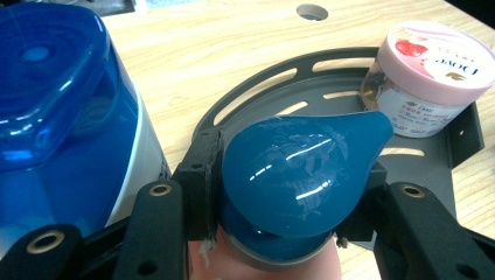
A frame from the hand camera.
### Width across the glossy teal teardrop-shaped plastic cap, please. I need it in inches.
2 inches

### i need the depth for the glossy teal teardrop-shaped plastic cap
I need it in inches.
3 inches

